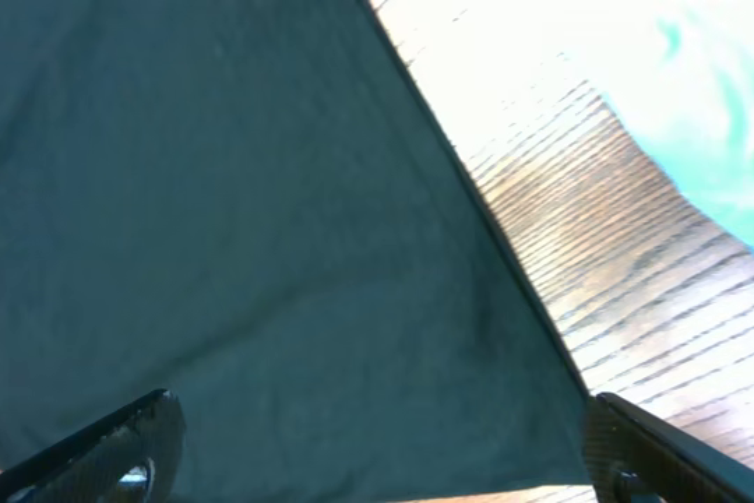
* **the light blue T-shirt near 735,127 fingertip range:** 157 millimetres.
